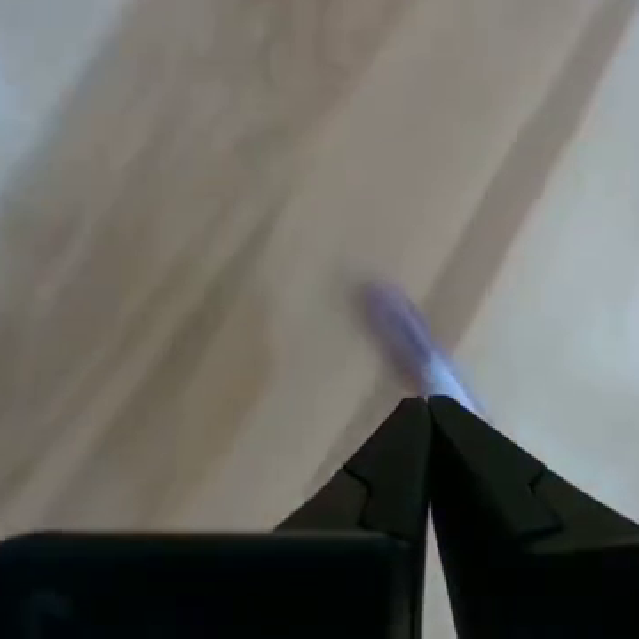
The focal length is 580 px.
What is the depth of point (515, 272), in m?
0.161
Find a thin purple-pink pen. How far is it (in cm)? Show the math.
Pixel: (410, 338)
Edge pixels: (390, 365), (434, 337)
Apparent size = sqrt((434 - 390)**2 + (365 - 337)**2) = 52 px
Physical size ~ 1.4 cm
Depth = focal length * physical size / apparent size = 580 * 1.4 / 52 = 15.6 cm
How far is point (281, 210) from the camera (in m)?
0.130
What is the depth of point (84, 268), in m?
0.115
